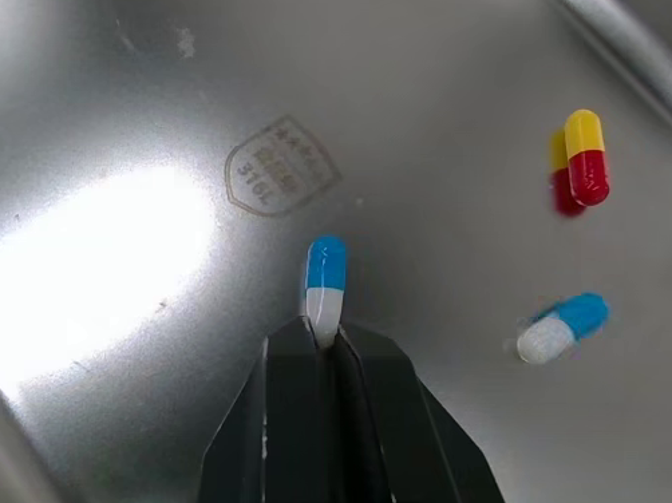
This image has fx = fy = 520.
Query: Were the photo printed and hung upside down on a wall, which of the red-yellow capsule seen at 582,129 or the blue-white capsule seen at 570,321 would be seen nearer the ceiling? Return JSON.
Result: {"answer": "the blue-white capsule"}
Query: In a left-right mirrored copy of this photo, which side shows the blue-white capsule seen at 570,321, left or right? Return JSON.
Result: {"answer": "left"}
